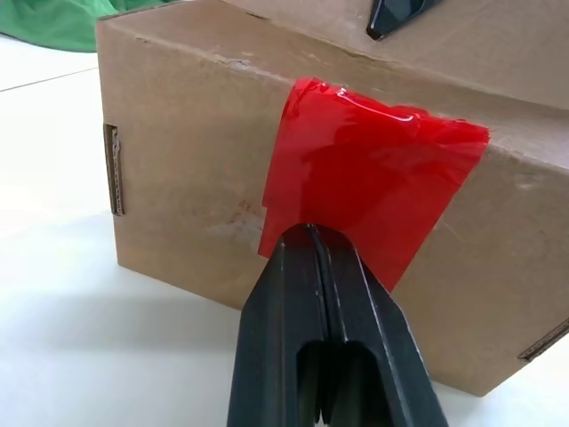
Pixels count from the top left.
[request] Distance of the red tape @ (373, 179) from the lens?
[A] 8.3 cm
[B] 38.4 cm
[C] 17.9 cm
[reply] [A] 8.3 cm
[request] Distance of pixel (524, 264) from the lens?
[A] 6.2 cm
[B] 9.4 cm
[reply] [B] 9.4 cm
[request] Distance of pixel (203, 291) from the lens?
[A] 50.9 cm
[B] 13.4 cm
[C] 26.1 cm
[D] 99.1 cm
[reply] [B] 13.4 cm
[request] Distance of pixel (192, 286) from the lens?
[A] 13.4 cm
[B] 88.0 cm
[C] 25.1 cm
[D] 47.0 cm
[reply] [A] 13.4 cm
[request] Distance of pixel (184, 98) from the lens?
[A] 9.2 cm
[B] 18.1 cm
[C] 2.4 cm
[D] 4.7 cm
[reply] [A] 9.2 cm
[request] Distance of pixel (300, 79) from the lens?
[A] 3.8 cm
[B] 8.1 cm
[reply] [B] 8.1 cm
